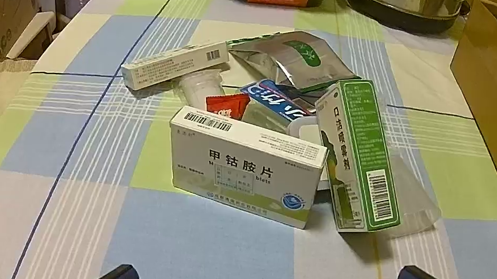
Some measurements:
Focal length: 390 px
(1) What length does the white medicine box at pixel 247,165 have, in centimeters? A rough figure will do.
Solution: 12 centimeters
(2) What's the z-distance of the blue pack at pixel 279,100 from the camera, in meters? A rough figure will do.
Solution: 0.40 meters
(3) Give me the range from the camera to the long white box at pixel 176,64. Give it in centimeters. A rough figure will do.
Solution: 43 centimeters
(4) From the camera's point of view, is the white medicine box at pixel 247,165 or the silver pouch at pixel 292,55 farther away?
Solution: the silver pouch
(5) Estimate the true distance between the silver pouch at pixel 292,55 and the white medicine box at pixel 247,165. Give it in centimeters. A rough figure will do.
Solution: 16 centimeters
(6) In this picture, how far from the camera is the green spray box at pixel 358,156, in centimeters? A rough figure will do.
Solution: 28 centimeters
